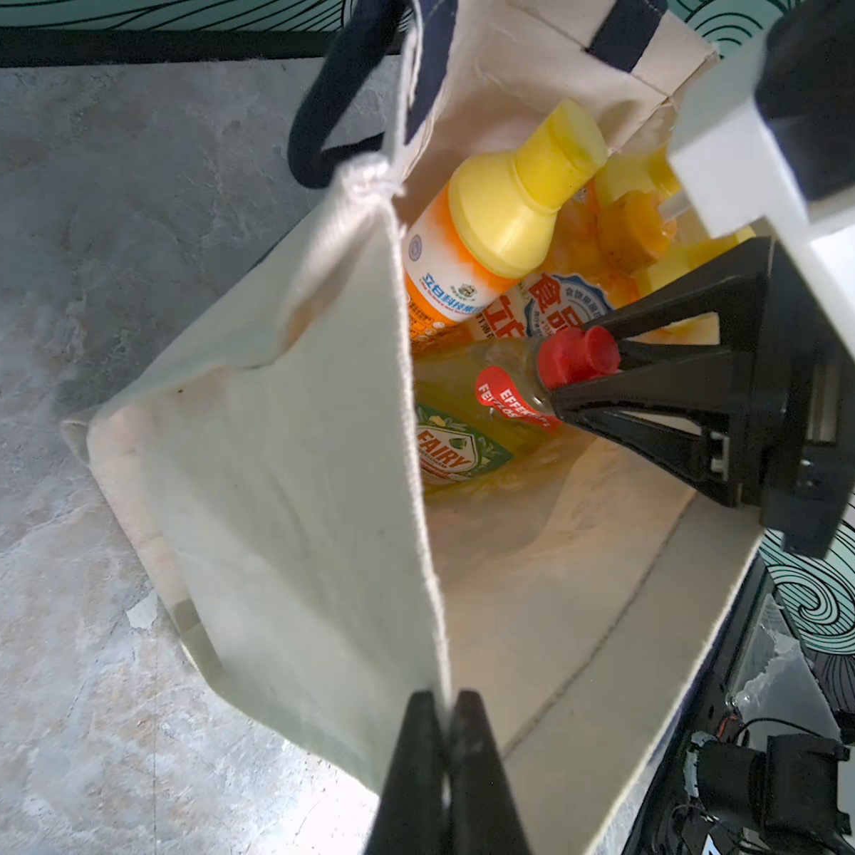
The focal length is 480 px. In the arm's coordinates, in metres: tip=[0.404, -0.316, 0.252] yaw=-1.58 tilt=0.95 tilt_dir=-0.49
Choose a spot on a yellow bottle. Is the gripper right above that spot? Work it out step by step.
Yellow bottle: pixel (469, 437)
Going straight down, the gripper lands at: (222, 646)
Error right in the image ≈ 0.091 m
Error up in the image ≈ 0.103 m
Image right, in the arm's axes = (cos(yaw), sin(yaw)) = (cos(-1.58), sin(-1.58)) = (-0.009, -1.000)
Image up, in the arm's axes = (-sin(yaw), cos(yaw)) = (1.000, -0.009)
Move = error right * image right + error up * image up = 0.091 * (-0.009, -1.000) + 0.103 * (1.000, -0.009) = (0.102, -0.092) m
Goal = tip + move = (0.404, -0.316) + (0.102, -0.092) = (0.506, -0.408) m
Distance to move = sqrt(0.102^2 + (-0.092)^2) = 0.137 m
Lined up (within 0.02 m)? 0.137 >= 0.02, so no
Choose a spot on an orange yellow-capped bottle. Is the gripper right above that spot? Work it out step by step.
Orange yellow-capped bottle: pixel (477, 246)
Going straight down, the gripper lands at: (222, 646)
Error right in the image ≈ 0.053 m
Error up in the image ≈ 0.163 m
Image right, in the arm's axes = (cos(yaw), sin(yaw)) = (cos(-1.58), sin(-1.58)) = (-0.009, -1.000)
Image up, in the arm's axes = (-sin(yaw), cos(yaw)) = (1.000, -0.009)
Move = error right * image right + error up * image up = 0.053 * (-0.009, -1.000) + 0.163 * (1.000, -0.009) = (0.163, -0.054) m
Goal = tip + move = (0.404, -0.316) + (0.163, -0.054) = (0.567, -0.370) m
Distance to move = sqrt(0.163^2 + (-0.054)^2) = 0.172 m
Lined up (within 0.02 m)? 0.172 >= 0.02, so no
